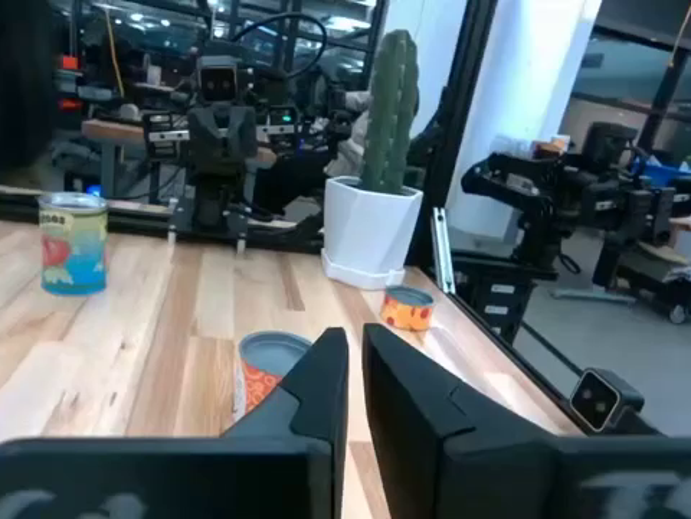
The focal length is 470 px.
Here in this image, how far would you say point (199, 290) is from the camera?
1.838 ft

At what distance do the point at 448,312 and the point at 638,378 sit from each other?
2146mm

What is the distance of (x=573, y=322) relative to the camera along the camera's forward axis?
2.86 meters

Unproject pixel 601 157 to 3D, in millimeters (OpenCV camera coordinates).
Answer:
(431, -172, 822)

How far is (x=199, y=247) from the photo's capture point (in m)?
0.70

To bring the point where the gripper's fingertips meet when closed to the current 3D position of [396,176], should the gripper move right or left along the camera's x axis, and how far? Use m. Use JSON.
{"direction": "right", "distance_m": 0.069}

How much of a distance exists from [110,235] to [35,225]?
4.22 inches

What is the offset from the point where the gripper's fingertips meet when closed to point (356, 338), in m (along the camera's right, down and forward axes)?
(0.010, 0.068, 0.419)

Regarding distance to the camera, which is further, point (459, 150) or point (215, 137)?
point (459, 150)

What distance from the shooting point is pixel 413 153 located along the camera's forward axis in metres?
0.80

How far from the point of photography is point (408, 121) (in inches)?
25.71

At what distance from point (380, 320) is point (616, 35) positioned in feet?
12.45

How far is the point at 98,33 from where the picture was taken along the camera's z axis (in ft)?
8.88

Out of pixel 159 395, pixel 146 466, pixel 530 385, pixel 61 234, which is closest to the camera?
pixel 146 466

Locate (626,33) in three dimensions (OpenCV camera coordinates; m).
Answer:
(1.982, -1.594, 3.445)

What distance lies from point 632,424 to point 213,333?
1.290ft

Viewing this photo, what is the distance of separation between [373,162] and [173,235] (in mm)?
316

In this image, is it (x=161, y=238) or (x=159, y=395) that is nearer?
(x=159, y=395)

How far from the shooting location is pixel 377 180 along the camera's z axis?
663mm

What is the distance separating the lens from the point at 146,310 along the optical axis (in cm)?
48.8

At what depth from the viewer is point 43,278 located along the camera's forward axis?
47.5 cm

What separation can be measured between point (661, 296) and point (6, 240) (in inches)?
150.10

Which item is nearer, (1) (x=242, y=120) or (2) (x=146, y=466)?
(2) (x=146, y=466)

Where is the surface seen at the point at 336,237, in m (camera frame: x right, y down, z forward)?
(-0.015, -0.032, 0.670)

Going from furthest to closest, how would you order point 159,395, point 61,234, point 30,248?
point 30,248, point 61,234, point 159,395

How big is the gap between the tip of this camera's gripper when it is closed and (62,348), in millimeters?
387

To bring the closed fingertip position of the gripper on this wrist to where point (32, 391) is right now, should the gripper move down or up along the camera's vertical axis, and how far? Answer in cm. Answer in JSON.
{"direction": "down", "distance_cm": 8.2}
